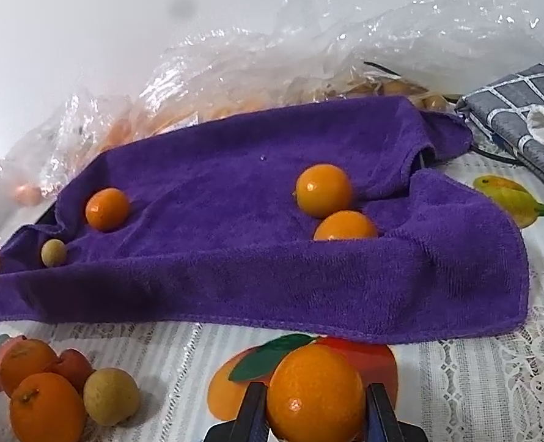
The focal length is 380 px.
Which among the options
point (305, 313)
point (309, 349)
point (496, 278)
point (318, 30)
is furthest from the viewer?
point (318, 30)

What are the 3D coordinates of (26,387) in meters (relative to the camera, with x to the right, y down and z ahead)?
(-0.122, 0.071, 0.141)

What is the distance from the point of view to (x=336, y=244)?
156 mm

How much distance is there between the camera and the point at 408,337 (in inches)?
5.76

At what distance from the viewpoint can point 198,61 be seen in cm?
41.0

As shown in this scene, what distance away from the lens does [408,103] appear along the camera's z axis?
0.28m

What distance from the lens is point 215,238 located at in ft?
0.81

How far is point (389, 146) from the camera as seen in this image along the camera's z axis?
271 millimetres

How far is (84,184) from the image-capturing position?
0.36 metres

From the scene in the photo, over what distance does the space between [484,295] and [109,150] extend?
401mm

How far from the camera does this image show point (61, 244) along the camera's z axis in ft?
0.94

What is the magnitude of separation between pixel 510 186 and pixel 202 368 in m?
0.23

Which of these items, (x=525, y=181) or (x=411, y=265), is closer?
(x=411, y=265)

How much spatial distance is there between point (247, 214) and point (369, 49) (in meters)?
0.18

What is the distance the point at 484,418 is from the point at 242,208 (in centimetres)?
20.3

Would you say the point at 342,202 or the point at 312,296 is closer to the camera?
the point at 312,296

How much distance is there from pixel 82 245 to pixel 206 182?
0.400ft

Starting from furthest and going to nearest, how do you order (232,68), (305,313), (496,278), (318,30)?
(232,68) > (318,30) > (305,313) > (496,278)

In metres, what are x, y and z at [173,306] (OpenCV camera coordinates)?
(-0.053, 0.044, 0.193)

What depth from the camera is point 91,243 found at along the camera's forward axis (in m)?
0.30

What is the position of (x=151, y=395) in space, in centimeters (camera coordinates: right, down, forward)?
(-6.0, 8.1, 16.1)

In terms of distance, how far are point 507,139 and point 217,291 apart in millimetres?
225
